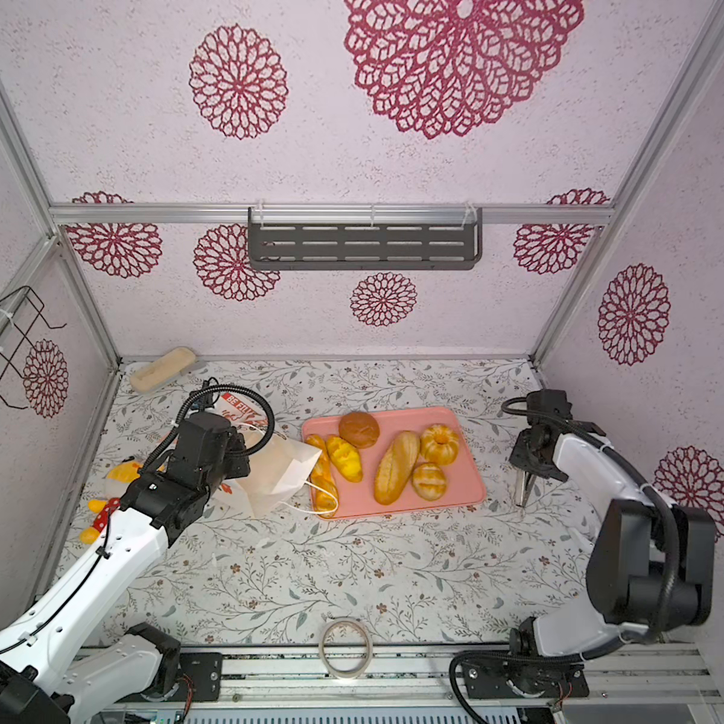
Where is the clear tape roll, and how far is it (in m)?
(368, 636), 0.780 m
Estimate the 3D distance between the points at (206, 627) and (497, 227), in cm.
101.2
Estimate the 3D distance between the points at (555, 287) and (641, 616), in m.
0.868
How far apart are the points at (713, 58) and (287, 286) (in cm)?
85.3
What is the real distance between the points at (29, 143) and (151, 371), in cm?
52.9
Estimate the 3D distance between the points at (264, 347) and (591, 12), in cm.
92.0
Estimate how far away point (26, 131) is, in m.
0.838
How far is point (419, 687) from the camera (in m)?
0.754
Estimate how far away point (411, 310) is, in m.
1.180
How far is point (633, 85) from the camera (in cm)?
79.1
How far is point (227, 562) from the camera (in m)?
0.890
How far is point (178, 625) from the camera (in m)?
0.813
